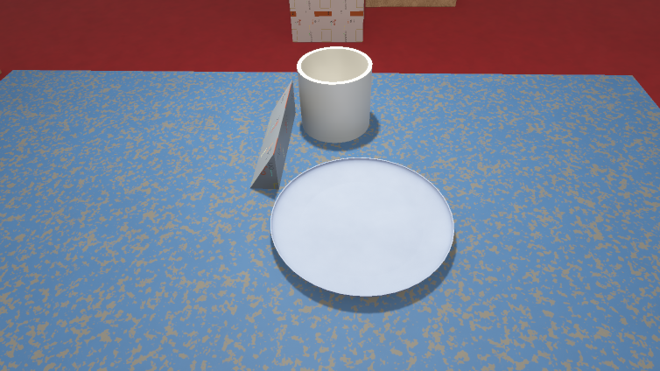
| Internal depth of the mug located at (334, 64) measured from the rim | 8.0 centimeters |
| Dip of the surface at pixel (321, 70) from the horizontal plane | 90° |
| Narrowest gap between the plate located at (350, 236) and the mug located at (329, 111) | 4.7 centimeters |
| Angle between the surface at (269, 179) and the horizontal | 90° |
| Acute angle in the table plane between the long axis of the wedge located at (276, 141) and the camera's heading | 5° |
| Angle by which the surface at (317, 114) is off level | 89° |
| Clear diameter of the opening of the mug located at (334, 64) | 8.2 centimeters |
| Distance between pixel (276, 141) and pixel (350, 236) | 13.3 centimeters |
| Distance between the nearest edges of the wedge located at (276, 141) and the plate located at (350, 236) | 1.4 centimeters |
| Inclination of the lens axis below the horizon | 44° |
